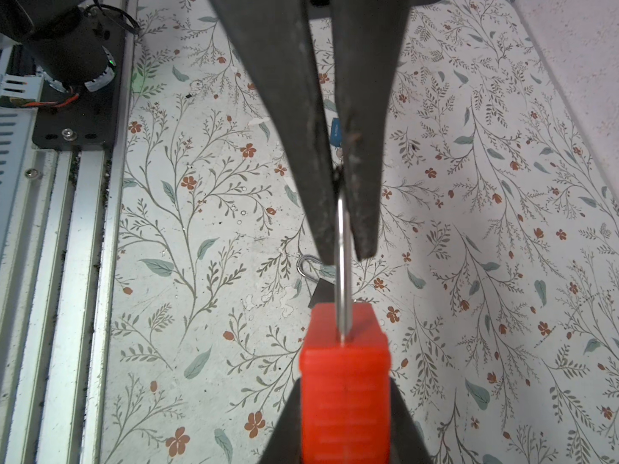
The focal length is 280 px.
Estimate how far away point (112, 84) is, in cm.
33.5
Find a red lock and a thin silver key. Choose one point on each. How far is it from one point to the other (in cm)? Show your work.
Red lock: pixel (345, 380), depth ≈ 6.3 cm
Thin silver key: pixel (342, 269), depth ≈ 7.0 cm
Offset across the image ≈ 2.2 cm
Depth offset = 7.0 − 6.3 = 0.7 cm
Distance = √(offset across the image² + depth offset²) = √(2.2² + 0.7²) = 2.3 cm
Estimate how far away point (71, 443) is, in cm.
23.0
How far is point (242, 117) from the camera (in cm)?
37.1
